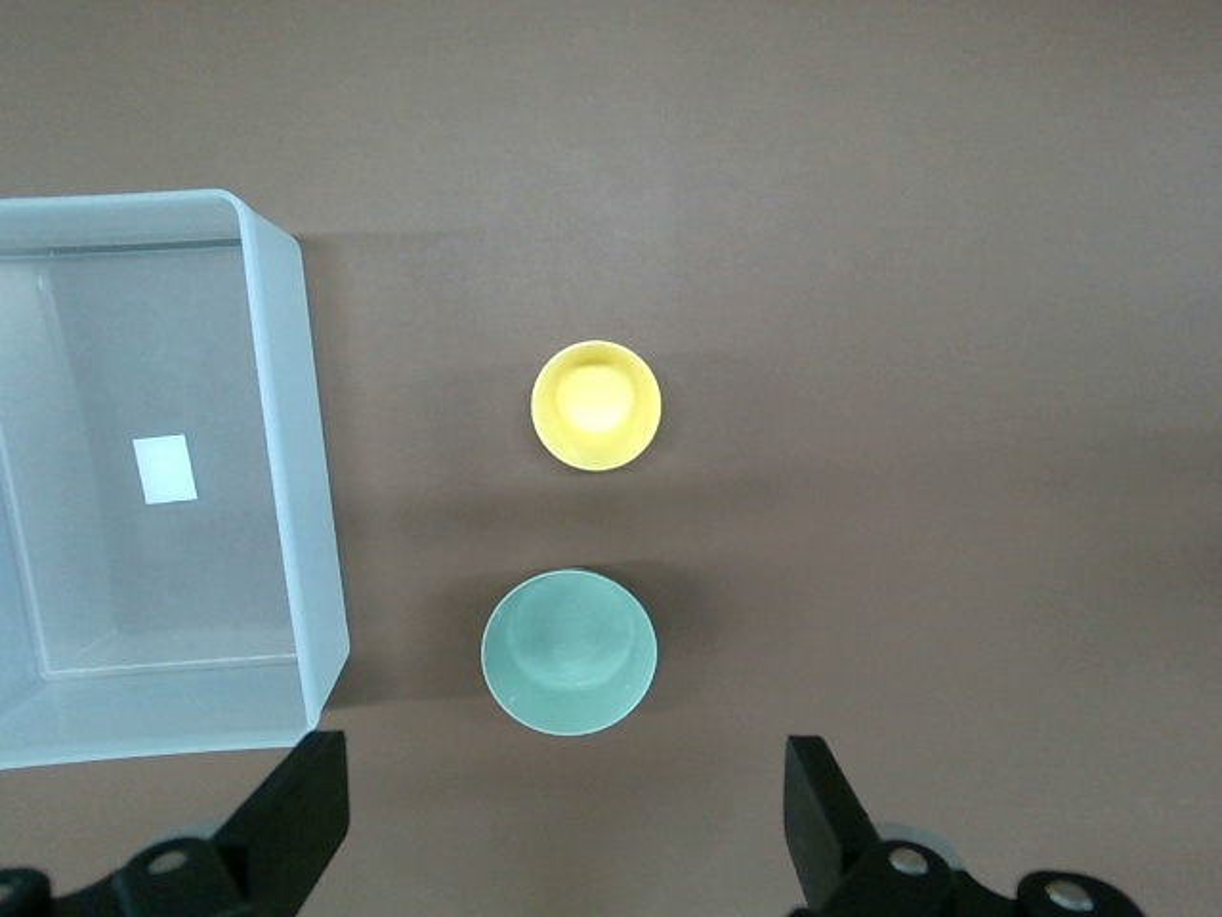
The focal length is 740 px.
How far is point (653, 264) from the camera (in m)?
0.50
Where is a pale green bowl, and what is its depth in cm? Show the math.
Pixel: (569, 644)
Edges: (482, 652), (655, 652)
Size in pixels = 655 - 482 = 173 px
Real size ≈ 12.3 cm
Distance from the camera = focal length × real size / size in pixels = 740 × 12.3 / 173 = 52.6 cm
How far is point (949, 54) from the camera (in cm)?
48.2
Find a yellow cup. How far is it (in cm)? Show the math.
Pixel: (596, 400)
Edges: (595, 341), (595, 470)
Size in pixels = 470 - 341 = 129 px
Real size ≈ 8.8 cm
Distance from the camera = focal length × real size / size in pixels = 740 × 8.8 / 129 = 50.5 cm
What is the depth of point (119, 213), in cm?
41.2
